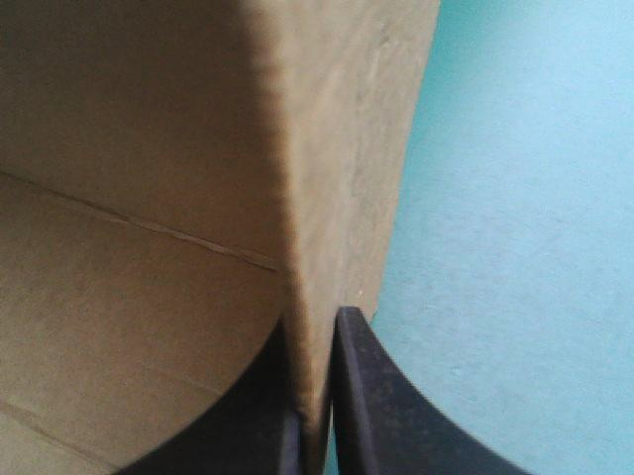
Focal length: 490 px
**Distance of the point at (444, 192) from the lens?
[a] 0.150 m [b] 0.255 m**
[b]

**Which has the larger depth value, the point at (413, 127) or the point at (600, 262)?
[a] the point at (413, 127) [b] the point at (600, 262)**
[a]

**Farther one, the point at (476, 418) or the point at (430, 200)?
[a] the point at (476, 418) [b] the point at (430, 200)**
[b]

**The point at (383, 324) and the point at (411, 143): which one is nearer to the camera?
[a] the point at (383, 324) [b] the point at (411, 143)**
[a]

